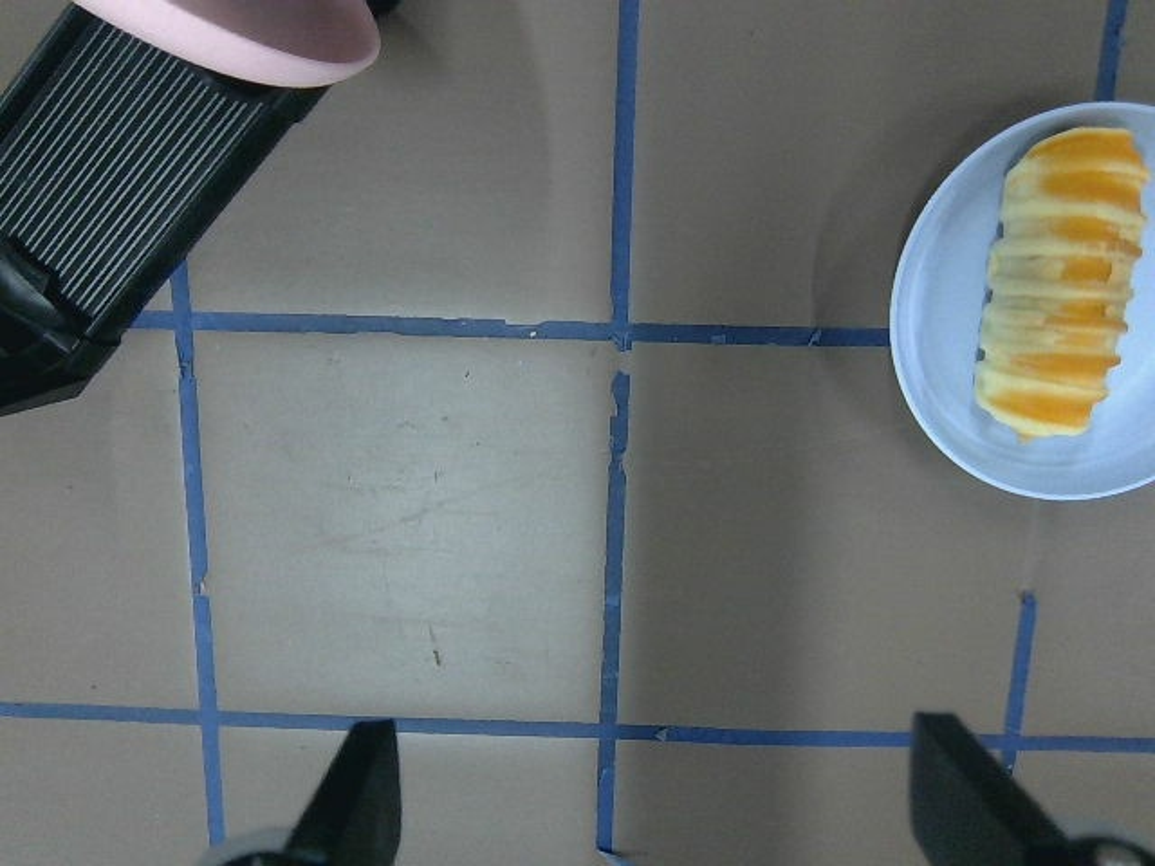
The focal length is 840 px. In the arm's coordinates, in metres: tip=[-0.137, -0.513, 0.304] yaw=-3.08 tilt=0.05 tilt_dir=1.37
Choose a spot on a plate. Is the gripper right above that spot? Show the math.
Plate: pixel (941, 278)
Spot straight below the gripper: (614, 452)
Gap right in the picture: about 0.171 m
Gap up in the picture: about 0.091 m
Picture right, in the arm's axes = (cos(yaw), sin(yaw)) = (cos(-3.08), sin(-3.08)) = (-0.998, -0.062)
Picture up, in the arm's axes = (-sin(yaw), cos(yaw)) = (0.062, -0.998)
Move = gap right * picture right + gap up * picture up = 0.171 * (-0.998, -0.062) + 0.091 * (0.062, -0.998) = (-0.165, -0.101) m
Target = tip + move = (-0.137, -0.513) + (-0.165, -0.101) = (-0.302, -0.614) m
Distance to move = sqrt((-0.165)^2 + (-0.101)^2) = 0.193 m
Lined up (within 0.02 m)? 0.193 >= 0.02, so no
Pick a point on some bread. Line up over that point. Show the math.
Bread: pixel (1065, 257)
Spot straight below the gripper: (614, 452)
Gap right in the picture: about 0.213 m
Gap up in the picture: about 0.098 m
Picture right, in the arm's axes = (cos(yaw), sin(yaw)) = (cos(-3.08), sin(-3.08)) = (-0.998, -0.062)
Picture up, in the arm's axes = (-sin(yaw), cos(yaw)) = (0.062, -0.998)
Move = gap right * picture right + gap up * picture up = 0.213 * (-0.998, -0.062) + 0.098 * (0.062, -0.998) = (-0.206, -0.111) m
Target = tip + move = (-0.137, -0.513) + (-0.206, -0.111) = (-0.343, -0.624) m
Distance to move = sqrt((-0.206)^2 + (-0.111)^2) = 0.234 m
Lined up to begin with (within 0.02 m)? 0.234 >= 0.02, so no
